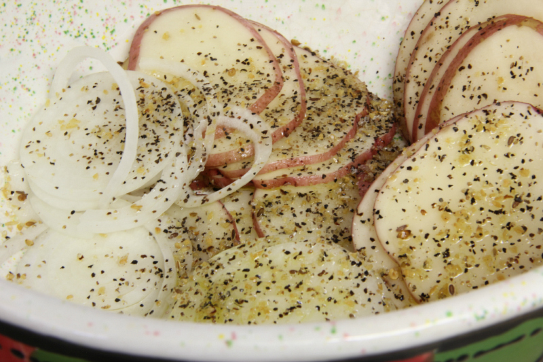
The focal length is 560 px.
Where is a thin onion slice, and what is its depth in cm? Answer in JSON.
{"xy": [127, 100], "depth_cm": 18.6}
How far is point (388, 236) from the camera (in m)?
0.17
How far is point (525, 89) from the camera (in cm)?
18.3
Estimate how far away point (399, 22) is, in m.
0.24
